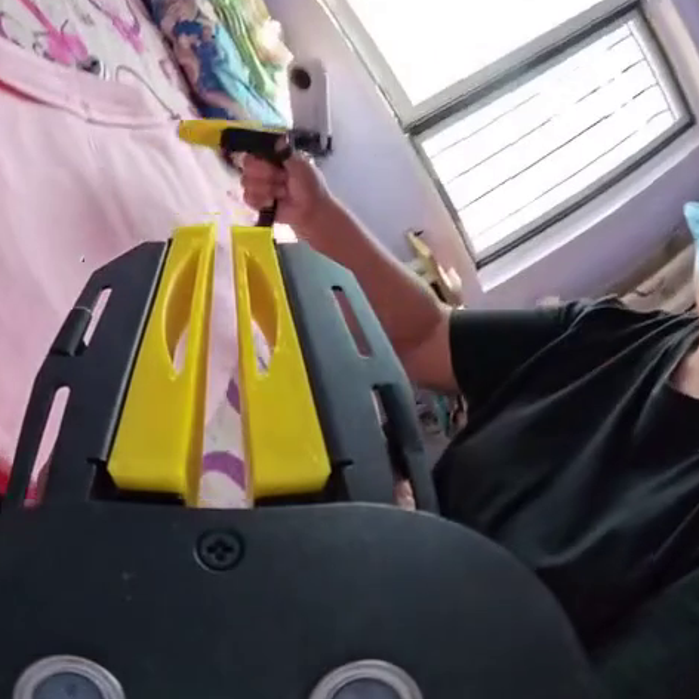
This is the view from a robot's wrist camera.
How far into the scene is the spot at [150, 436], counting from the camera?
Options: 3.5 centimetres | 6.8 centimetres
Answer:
6.8 centimetres
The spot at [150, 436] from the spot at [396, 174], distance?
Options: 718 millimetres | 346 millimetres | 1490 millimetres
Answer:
1490 millimetres
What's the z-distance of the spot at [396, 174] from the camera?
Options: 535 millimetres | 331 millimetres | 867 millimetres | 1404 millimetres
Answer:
1404 millimetres
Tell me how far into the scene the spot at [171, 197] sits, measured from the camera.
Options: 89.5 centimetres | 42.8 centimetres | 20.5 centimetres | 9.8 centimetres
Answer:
42.8 centimetres
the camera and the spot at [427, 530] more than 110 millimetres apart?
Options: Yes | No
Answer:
No
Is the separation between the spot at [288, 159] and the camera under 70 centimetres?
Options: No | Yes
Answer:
Yes
